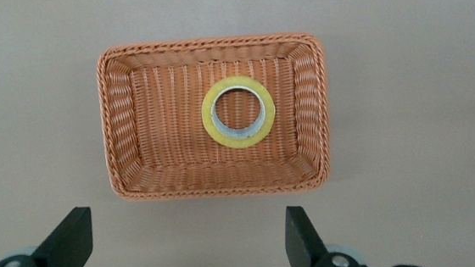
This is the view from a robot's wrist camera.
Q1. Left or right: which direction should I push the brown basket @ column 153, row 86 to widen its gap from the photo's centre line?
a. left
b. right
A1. a

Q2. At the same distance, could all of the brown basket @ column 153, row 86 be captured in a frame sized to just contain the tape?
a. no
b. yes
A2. a

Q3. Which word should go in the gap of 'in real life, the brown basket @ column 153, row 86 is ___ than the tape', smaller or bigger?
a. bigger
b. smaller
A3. a

